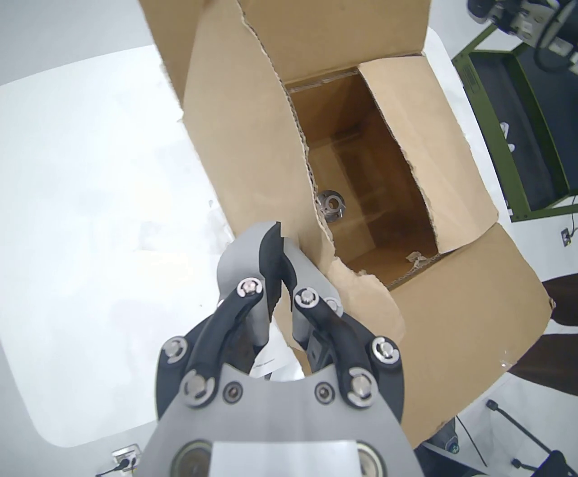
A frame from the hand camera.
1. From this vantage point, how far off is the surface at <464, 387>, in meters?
The depth is 0.185 m.
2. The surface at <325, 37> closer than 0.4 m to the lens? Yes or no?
Yes
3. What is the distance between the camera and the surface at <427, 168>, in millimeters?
Its depth is about 230 mm.
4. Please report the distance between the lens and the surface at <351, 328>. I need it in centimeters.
I'd estimate 7.7 cm.
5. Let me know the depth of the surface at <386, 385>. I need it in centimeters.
It's roughly 6.2 cm from the lens.
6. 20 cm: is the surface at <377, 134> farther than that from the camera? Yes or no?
Yes
